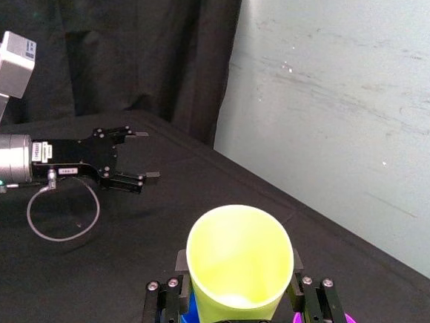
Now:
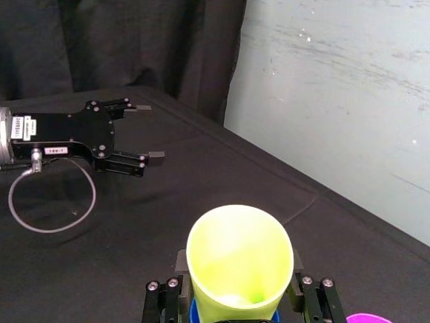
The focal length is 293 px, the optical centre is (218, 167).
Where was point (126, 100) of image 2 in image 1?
[127, 128]
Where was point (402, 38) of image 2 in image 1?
[369, 72]
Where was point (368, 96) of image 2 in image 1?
[343, 122]
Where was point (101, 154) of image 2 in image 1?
[106, 174]
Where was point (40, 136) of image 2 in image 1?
[55, 158]
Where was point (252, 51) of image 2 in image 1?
[240, 79]
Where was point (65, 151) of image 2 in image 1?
[75, 171]
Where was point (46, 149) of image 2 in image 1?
[60, 170]
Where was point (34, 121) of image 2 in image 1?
[50, 146]
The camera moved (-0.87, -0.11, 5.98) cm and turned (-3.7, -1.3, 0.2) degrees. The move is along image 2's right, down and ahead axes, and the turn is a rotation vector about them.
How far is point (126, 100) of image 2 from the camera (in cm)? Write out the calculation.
Match in image 1: (127, 128)
Lens distortion: small
Without the rotation = (127, 128) rotated by (3.7, 1.3, -0.2) degrees = (133, 109)
Disparity in y = 109 − 100 = 9 px, too small to triangulate
Estimated depth ≈ 36.4 cm
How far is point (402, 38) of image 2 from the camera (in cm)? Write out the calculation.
Match in image 1: (369, 72)
Lens distortion: small
Without the rotation = (369, 72) rotated by (3.7, 1.3, -0.2) degrees = (381, 49)
Disparity in x = 381 − 402 = -21 px
Pixels from centre = 381 − 218 = 163 px
Depth = (focal length × move right − pixels from centre × move ahead) / disparity = (293 × (-0.87) − 163 × 5.98) / (-21) = (-254.91 − 974.74) / (-21) = -1229.65 / (-21) = 58.6 cm
